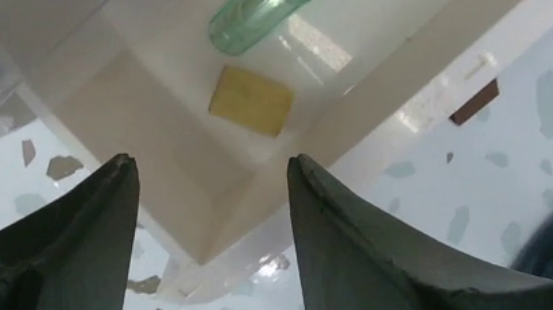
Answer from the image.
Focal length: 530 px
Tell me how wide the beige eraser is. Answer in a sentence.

The beige eraser is roughly 34 mm across.

